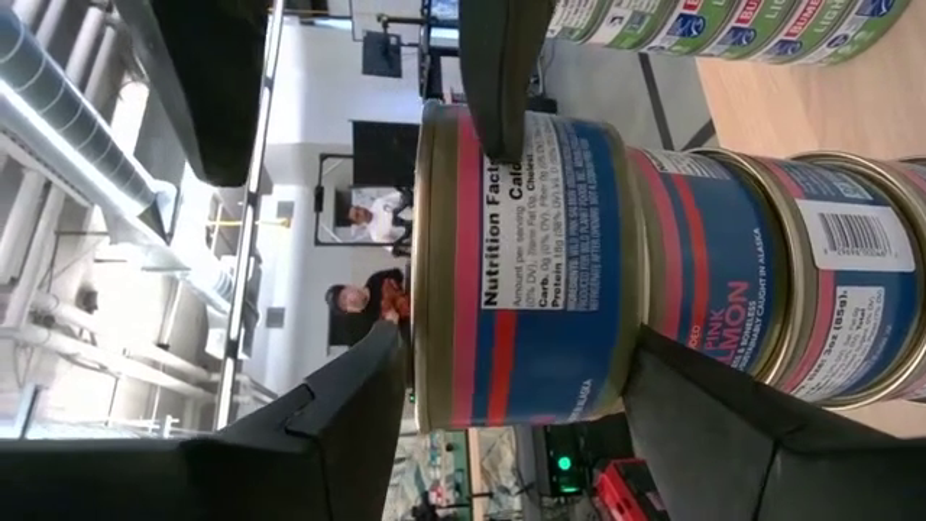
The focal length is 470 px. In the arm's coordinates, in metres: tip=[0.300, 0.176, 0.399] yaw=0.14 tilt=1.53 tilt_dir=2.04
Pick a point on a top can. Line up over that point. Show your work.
Top can: at (523, 268)
Spot straight below the gripper: (781, 365)
Gap right in the image ≈ 0.024 m, ignoring height (the point only appears left of the landing spot because of the viewpoint)
Gap up in the image ≈ -0.001 m
Image right, in the arm's axes = (cos(yaw), sin(yaw)) = (cos(0.14), sin(0.14)) = (0.990, 0.140)
Image up, in the arm's axes = (-sin(yaw), cos(yaw)) = (-0.140, 0.990)
Move = gap right × image right + gap up × image up = 0.024 × (0.990, 0.140) + (-0.001) × (-0.140, 0.990) = (0.024, 0.002) m
New position = tip + move = (0.300, 0.176) + (0.024, 0.002) = (0.324, 0.178) m
Length of the move = √(0.024² + 0.002²) = 0.024 m
Lined up before moving (within 0.02 m)? 0.024 ≥ 0.02, so no
